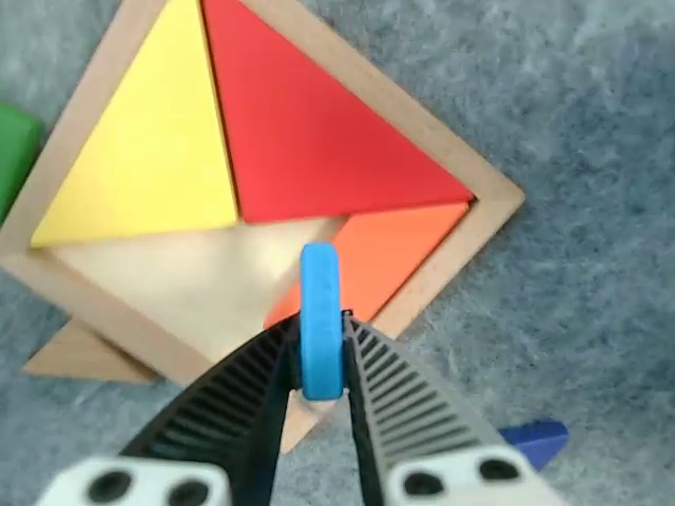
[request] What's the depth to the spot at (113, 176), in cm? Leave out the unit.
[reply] 14.5
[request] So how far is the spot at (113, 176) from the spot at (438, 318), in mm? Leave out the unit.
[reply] 113
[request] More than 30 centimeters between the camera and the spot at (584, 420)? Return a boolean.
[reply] false
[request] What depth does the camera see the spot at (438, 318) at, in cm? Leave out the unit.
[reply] 16.2
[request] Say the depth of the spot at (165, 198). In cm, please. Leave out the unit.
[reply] 14.6
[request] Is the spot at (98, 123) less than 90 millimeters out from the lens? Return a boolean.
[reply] false
